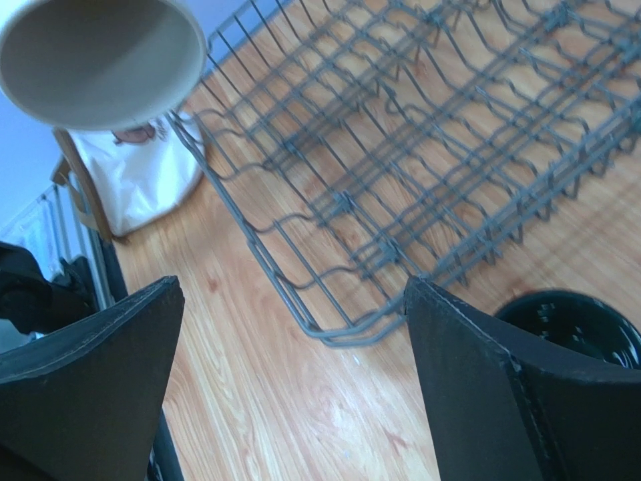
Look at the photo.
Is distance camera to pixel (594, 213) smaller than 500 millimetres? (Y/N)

Y.

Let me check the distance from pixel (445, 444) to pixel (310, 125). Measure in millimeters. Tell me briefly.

Straight-line distance, pixel (445, 444) to pixel (310, 125): 477 millimetres.

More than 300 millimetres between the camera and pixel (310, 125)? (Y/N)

Y.

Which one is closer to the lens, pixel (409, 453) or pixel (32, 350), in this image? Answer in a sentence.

Between pixel (409, 453) and pixel (32, 350), the lens is nearest to pixel (32, 350).

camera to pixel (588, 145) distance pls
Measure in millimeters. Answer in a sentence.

The distance from the camera to pixel (588, 145) comes out to 391 millimetres.

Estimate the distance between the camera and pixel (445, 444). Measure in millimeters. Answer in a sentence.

Pixel (445, 444) appears at a camera distance of 110 millimetres.

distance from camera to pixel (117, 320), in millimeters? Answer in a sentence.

In camera coordinates, pixel (117, 320) has a depth of 99 millimetres.

